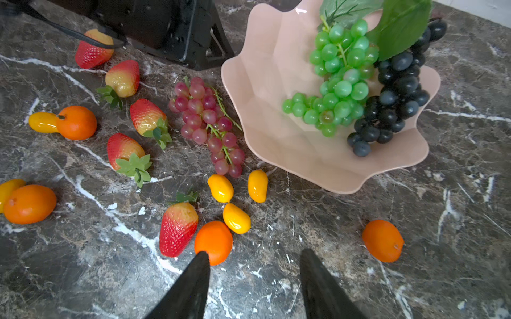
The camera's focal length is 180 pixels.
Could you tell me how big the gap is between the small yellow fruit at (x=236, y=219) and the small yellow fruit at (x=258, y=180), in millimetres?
19
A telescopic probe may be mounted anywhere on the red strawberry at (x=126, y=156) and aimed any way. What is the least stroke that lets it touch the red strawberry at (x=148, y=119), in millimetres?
10
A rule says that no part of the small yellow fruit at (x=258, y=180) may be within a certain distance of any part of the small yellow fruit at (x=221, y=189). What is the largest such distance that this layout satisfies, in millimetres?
20
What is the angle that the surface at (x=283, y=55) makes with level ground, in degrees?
35
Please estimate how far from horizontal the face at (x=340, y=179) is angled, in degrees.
51
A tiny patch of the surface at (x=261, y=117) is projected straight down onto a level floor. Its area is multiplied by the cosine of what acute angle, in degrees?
37
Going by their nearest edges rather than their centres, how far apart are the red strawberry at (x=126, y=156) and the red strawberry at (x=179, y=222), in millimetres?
46
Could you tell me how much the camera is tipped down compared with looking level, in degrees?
76
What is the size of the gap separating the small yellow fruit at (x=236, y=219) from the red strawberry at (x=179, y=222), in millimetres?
31
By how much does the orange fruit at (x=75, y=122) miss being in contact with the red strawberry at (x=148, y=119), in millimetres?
54
